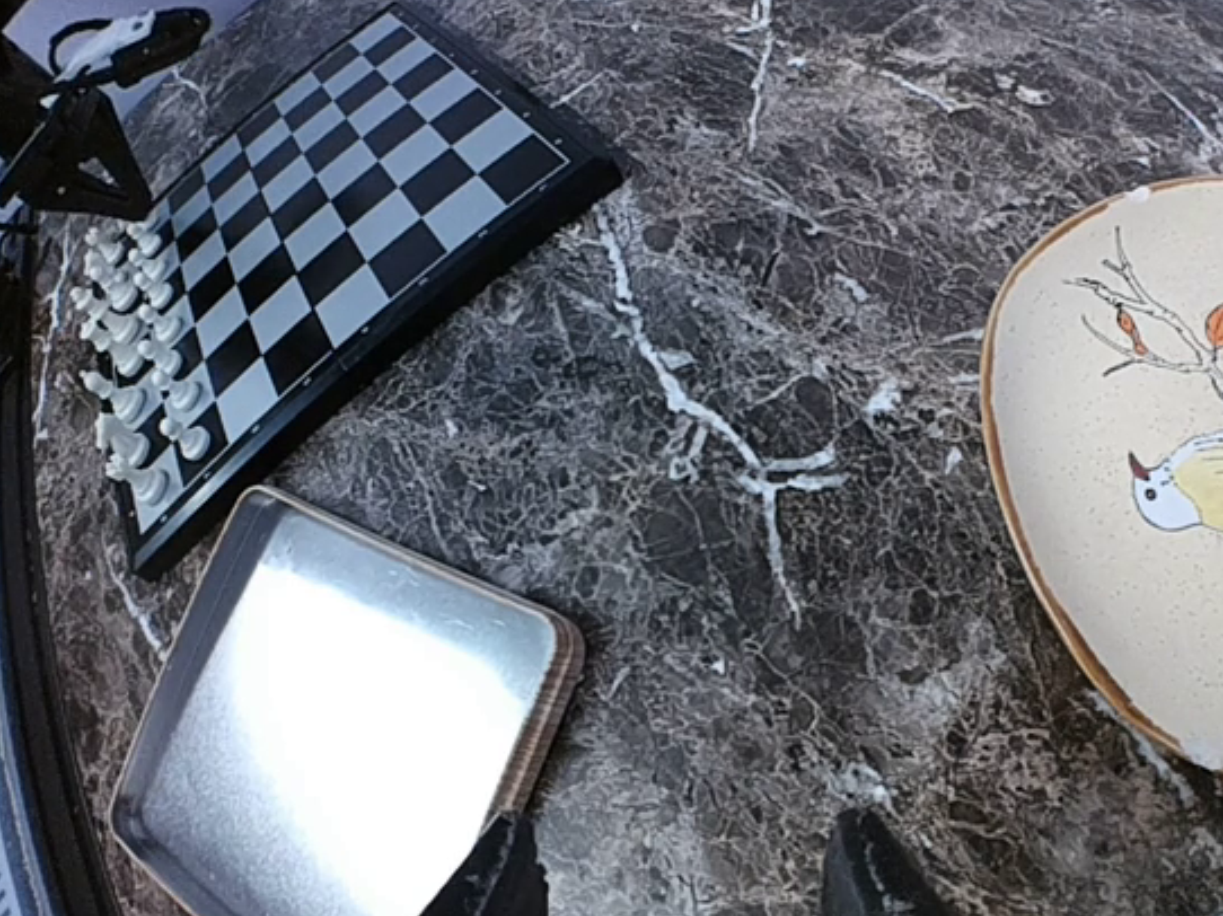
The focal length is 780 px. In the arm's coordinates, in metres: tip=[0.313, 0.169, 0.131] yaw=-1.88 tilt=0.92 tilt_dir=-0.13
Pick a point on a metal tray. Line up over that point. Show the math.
Metal tray: at (357, 700)
Spot straight below the gripper: (787, 823)
Error right in the picture ≈ -0.148 m
Error up in the picture ≈ 0.038 m
Picture right, in the arm's axes = (cos(yaw), sin(yaw)) = (cos(-1.88), sin(-1.88)) = (-0.304, -0.953)
Picture up, in the arm's axes = (-sin(yaw), cos(yaw)) = (0.953, -0.304)
Move = error right × picture right + error up × picture up = -0.148 × (-0.304, -0.953) + 0.038 × (0.953, -0.304) = (0.081, 0.129) m
Goal = tip + move = (0.313, 0.169) + (0.081, 0.129) = (0.394, 0.298) m
Distance to move = √(0.081² + 0.129²) = 0.152 m
Lined up before moving (within 0.02 m)? 0.152 ≥ 0.02, so no
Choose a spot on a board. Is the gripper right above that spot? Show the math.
Board: at (382, 188)
Spot straight below the gripper: (787, 823)
Error right in the picture ≈ -0.173 m
Error up in the picture ≈ 0.271 m
Picture right, in the arm's axes = (cos(yaw), sin(yaw)) = (cos(-1.88), sin(-1.88)) = (-0.304, -0.953)
Picture up, in the arm's axes = (-sin(yaw), cos(yaw)) = (0.953, -0.304)
Move = error right × picture right + error up × picture up = -0.173 × (-0.304, -0.953) + 0.271 × (0.953, -0.304) = (0.311, 0.082) m
Goal = tip + move = (0.313, 0.169) + (0.311, 0.082) = (0.624, 0.251) m
Distance to move = √(0.311² + 0.082²) = 0.322 m
Lined up (within 0.02 m)? 0.322 ≥ 0.02, so no
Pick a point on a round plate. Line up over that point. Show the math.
Round plate: at (1206, 346)
Spot straight below the gripper: (787, 823)
Error right in the picture ≈ 0.151 m
Error up in the picture ≈ 0.130 m
Picture right, in the arm's axes = (cos(yaw), sin(yaw)) = (cos(-1.88), sin(-1.88)) = (-0.304, -0.953)
Picture up, in the arm's axes = (-sin(yaw), cos(yaw)) = (0.953, -0.304)
Move = error right × picture right + error up × picture up = 0.151 × (-0.304, -0.953) + 0.130 × (0.953, -0.304) = (0.078, -0.183) m
Goal = tip + move = (0.313, 0.169) + (0.078, -0.183) = (0.391, -0.014) m
Distance to move = √(0.078² + (-0.183)²) = 0.199 m
Lined up before moving (within 0.02 m)? 0.199 ≥ 0.02, so no
